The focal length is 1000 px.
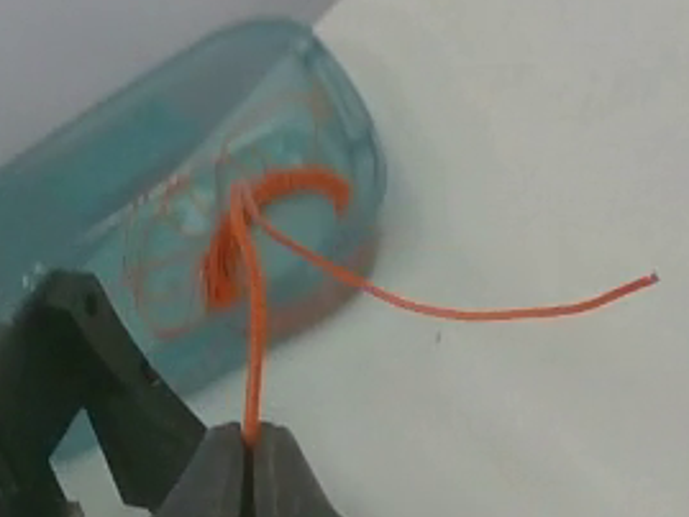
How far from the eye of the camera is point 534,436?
56.6 cm

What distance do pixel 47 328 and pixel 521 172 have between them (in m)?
0.407

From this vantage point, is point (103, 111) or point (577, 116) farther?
point (103, 111)

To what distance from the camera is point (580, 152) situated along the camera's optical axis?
65.8cm

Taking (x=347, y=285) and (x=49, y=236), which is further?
(x=49, y=236)

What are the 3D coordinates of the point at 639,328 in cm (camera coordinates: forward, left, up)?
(57.7, -16.5, -4.1)

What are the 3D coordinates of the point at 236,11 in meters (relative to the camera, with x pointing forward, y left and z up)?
(0.856, 0.092, 0.207)

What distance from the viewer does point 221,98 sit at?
2.516ft

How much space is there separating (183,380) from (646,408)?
0.299 meters

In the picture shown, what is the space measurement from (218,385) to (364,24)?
317 mm

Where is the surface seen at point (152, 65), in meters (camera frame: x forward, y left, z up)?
(0.826, 0.159, 0.158)

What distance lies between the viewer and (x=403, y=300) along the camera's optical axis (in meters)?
0.649

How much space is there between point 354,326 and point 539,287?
0.120 metres

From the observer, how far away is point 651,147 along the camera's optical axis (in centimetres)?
63.9

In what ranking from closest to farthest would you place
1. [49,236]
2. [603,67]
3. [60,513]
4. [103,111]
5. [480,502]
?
[60,513], [480,502], [603,67], [103,111], [49,236]

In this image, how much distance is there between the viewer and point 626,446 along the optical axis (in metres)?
0.543

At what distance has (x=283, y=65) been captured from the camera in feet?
2.420

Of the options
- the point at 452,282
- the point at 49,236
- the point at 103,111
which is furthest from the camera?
the point at 49,236

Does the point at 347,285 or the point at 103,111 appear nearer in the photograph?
the point at 347,285

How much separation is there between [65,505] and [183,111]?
1.504 feet

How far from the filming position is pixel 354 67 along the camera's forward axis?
2.588ft

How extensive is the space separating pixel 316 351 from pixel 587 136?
8.74 inches

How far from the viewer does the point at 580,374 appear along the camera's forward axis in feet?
1.887
